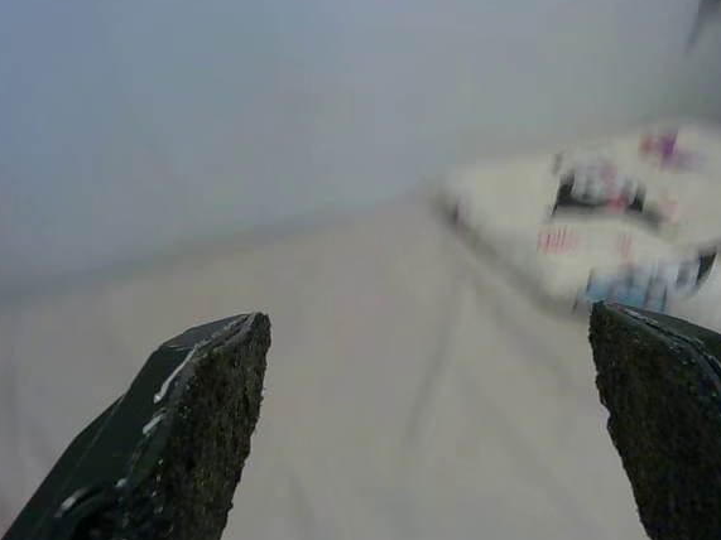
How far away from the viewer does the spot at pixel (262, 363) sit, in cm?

10.6 cm

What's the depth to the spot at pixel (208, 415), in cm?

7.6 cm

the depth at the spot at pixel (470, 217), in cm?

92.2 cm

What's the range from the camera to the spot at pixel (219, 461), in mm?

81 mm

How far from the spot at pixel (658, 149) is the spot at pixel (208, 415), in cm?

124.4 cm

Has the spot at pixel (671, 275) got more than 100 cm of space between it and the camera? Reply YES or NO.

NO

